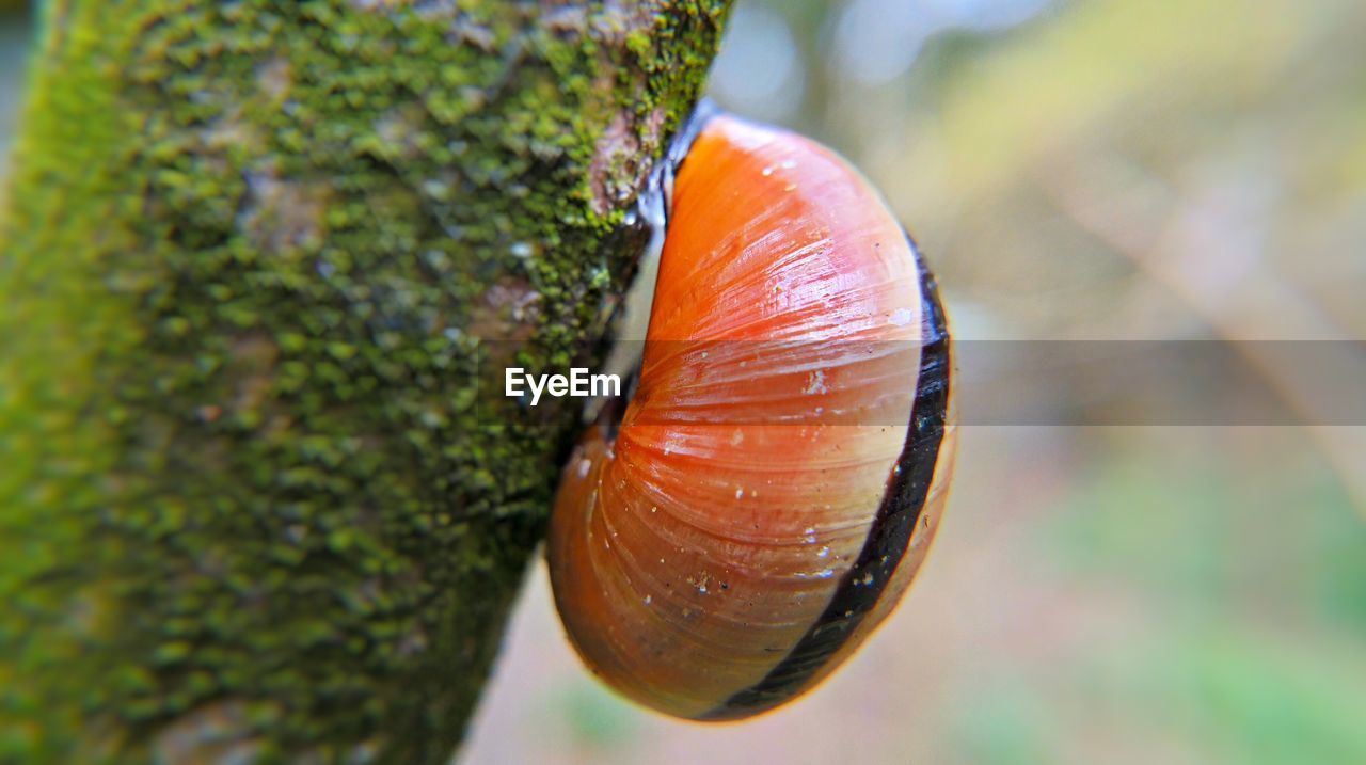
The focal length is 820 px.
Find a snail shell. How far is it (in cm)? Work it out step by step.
Position in the image: (761, 439)
Endpoints: (692, 717), (830, 152)
Size in pixels = sqrt((830 - 692)^2 + (717 - 152)^2) = 582 px
Actual size: about 2.0 cm
Distance = focal length * actual size / size in pixels = 820 * 2.0 / 582 = 2.8 cm
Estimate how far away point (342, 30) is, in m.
0.021
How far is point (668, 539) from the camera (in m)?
0.028
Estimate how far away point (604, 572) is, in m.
0.029
